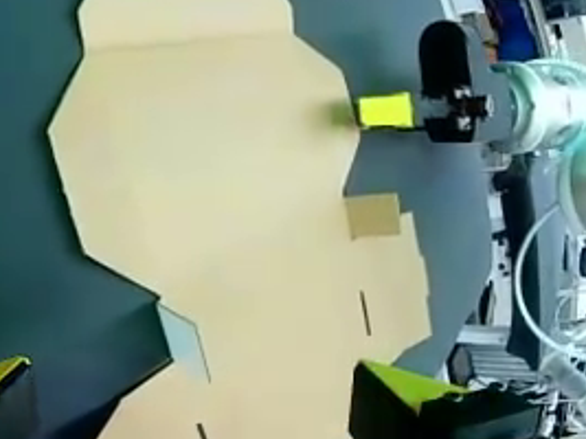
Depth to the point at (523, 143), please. About 43.4 centimeters.
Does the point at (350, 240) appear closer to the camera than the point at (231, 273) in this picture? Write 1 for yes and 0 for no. 0
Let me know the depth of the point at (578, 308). About 362.0 centimeters.
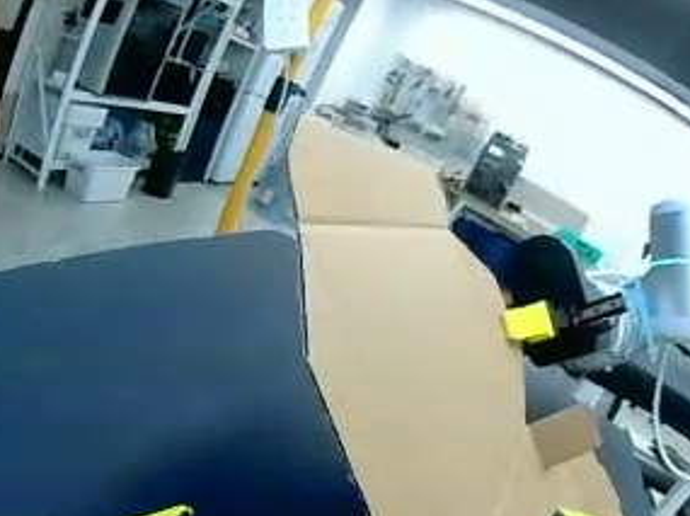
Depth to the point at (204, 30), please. About 355.5 centimeters.
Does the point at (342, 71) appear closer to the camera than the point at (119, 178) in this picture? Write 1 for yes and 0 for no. 0
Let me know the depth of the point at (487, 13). About 471.1 centimeters.
